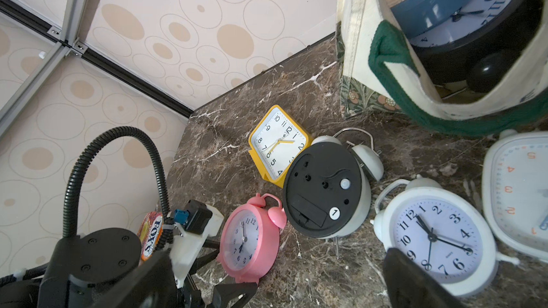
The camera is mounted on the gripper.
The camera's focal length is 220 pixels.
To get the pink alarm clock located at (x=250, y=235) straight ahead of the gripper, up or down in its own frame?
down
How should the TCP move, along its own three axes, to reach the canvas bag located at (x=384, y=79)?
85mm to the right, 48mm up and 112mm forward
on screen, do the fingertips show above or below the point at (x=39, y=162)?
below
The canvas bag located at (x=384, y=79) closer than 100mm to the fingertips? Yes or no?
no
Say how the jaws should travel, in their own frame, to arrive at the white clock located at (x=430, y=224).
146mm to the right, 75mm down and 90mm forward
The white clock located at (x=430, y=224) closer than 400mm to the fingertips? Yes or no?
yes
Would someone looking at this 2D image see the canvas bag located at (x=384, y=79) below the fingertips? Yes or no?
no
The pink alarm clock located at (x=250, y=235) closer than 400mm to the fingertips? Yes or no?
yes
